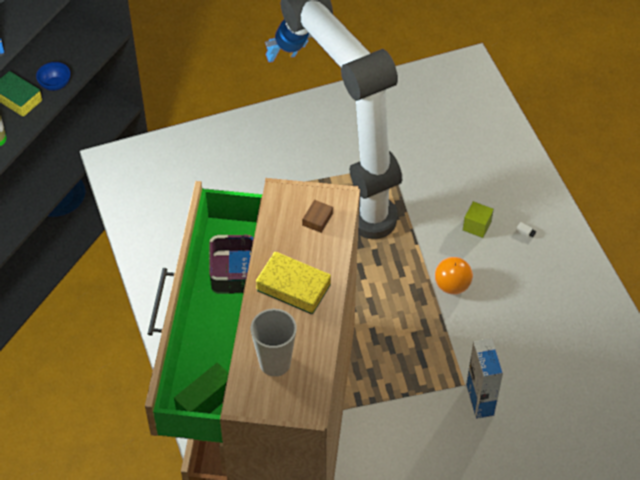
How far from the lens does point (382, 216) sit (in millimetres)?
3157

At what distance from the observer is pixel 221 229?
2752 mm

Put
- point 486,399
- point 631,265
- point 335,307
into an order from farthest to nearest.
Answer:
1. point 631,265
2. point 486,399
3. point 335,307

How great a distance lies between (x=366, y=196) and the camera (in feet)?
10.008

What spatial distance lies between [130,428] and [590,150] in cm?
160.7

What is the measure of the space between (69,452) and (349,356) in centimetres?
105.0

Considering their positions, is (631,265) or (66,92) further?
(631,265)

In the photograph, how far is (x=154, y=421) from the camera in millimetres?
2448

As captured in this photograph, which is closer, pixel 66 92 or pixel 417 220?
pixel 417 220

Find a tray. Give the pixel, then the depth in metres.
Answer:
(229,263), 2.701 metres

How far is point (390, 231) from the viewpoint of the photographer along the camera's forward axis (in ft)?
10.434

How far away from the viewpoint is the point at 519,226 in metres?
3.188

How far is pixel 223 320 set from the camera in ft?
8.629

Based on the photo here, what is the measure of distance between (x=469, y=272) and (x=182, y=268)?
29.41 inches

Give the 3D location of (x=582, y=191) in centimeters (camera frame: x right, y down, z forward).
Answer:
(77.0, -14.2, 417.3)

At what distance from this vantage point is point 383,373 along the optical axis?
2982mm

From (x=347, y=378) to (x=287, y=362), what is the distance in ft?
1.931

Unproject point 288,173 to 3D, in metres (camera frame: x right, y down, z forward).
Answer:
(-0.073, -0.154, 3.296)
